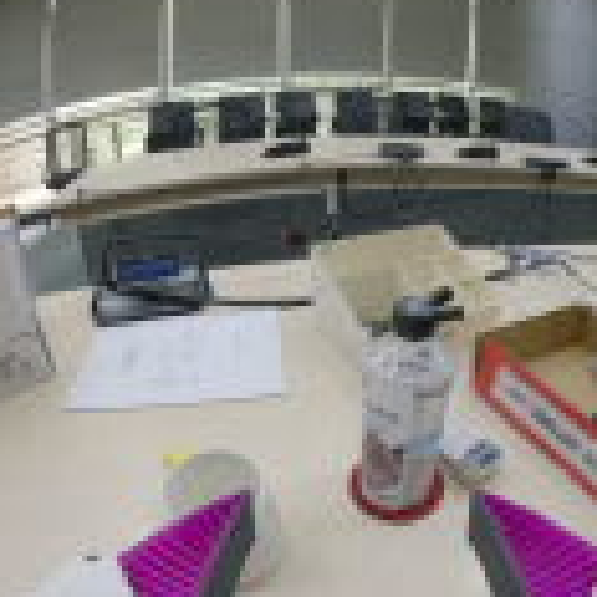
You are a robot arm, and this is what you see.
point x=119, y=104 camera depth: 443 centimetres
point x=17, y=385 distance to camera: 53 centimetres
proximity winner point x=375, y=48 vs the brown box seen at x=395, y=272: the brown box seen at x=395, y=272
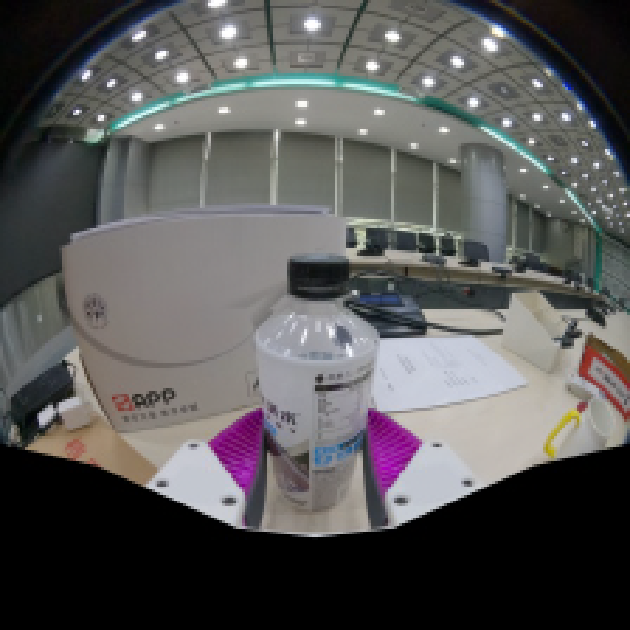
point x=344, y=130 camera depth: 390 centimetres
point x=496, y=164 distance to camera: 293 centimetres
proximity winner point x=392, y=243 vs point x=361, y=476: point x=361, y=476
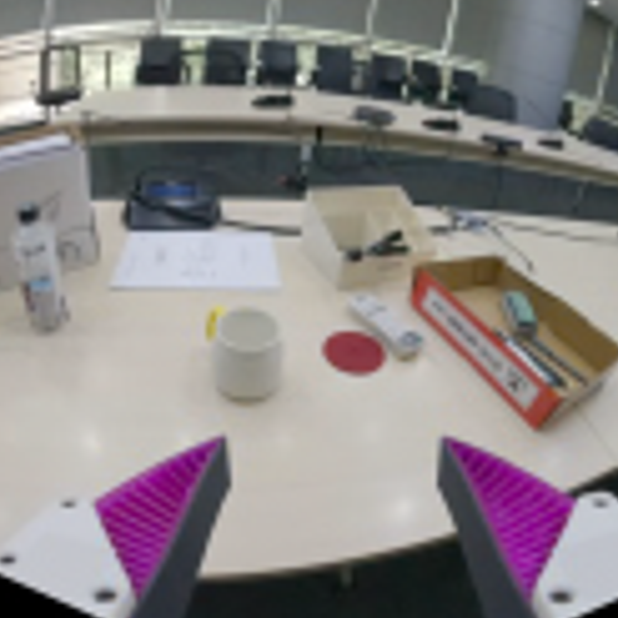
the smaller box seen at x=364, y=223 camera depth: 83 centimetres
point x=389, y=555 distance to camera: 39 centimetres
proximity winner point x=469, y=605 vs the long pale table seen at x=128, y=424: the long pale table seen at x=128, y=424
